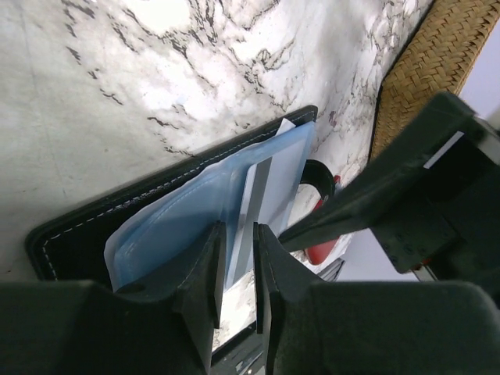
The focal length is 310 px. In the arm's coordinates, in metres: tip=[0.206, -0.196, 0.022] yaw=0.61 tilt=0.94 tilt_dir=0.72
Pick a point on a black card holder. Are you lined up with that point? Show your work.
Black card holder: at (65, 248)
Going straight down, the gripper lands at: (234, 227)
Gap right in the picture ≈ -0.063 m
Gap up in the picture ≈ 0.050 m (measured parallel to the ground, though from here the point appears below the landing spot)
Picture right, in the arm's axes = (cos(yaw), sin(yaw)) = (cos(0.61), sin(0.61)) = (0.820, 0.573)
Picture up, in the arm's axes = (-sin(yaw), cos(yaw)) = (-0.573, 0.820)
Move = gap right × picture right + gap up × picture up = -0.063 × (0.820, 0.573) + 0.050 × (-0.573, 0.820) = (-0.080, 0.005) m
Goal = tip + move = (0.206, -0.196) + (-0.080, 0.005) = (0.126, -0.191) m
Length of the move = √((-0.080)² + 0.005²) = 0.080 m
Lined up (within 0.02 m)? 0.080 ≥ 0.02, so no
